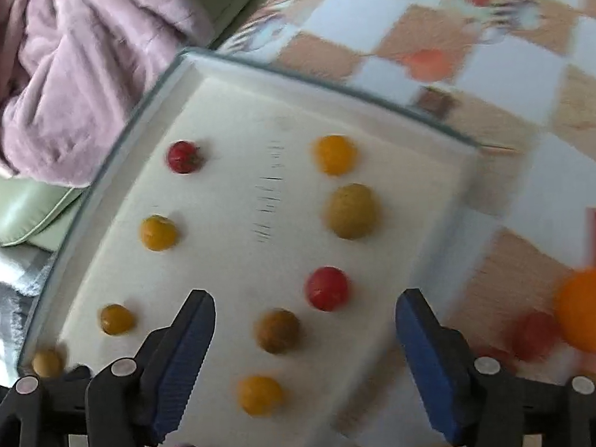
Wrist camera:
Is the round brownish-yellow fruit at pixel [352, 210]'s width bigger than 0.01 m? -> Yes.
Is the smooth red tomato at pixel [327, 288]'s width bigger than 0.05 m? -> No.
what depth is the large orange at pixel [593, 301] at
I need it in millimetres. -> ~108 mm.
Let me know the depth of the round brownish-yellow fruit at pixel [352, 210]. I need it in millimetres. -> ~162 mm.
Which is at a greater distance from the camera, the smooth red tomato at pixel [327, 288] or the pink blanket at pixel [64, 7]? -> The pink blanket.
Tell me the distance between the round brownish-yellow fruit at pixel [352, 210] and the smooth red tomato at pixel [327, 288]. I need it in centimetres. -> ~4 cm.
